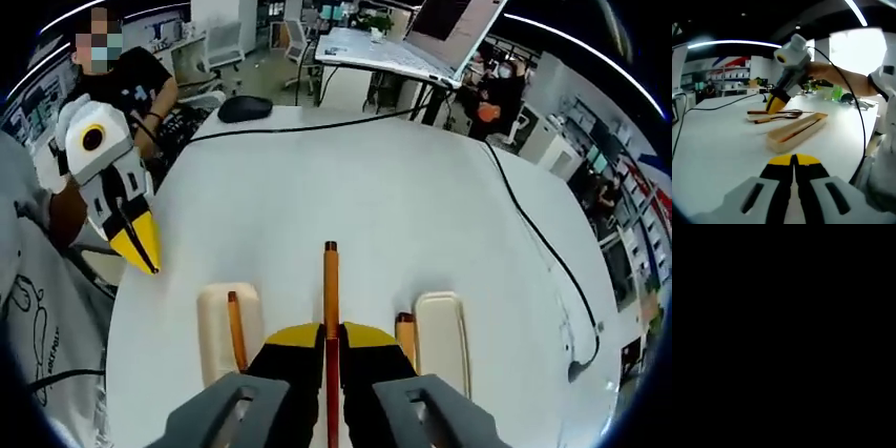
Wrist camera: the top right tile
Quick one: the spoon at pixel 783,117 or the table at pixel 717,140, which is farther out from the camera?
The spoon.
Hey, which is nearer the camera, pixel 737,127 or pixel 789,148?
Pixel 789,148.
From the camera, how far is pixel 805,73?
20.8 cm.
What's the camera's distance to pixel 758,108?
49.0 cm.
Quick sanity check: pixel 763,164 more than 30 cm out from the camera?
Nope.
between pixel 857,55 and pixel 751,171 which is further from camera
Pixel 857,55.
